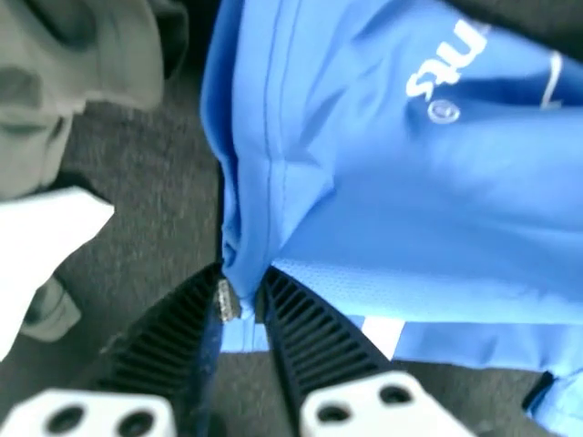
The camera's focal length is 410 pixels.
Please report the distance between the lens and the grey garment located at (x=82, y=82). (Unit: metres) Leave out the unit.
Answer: 0.161
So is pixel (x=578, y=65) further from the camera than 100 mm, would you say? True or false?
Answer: True.
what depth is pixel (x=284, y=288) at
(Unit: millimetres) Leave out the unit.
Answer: 115
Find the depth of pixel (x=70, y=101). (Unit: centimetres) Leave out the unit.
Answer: 16.4
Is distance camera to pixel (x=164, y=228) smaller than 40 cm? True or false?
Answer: True.
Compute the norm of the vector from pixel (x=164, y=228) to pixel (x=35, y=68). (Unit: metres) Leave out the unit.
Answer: 0.083
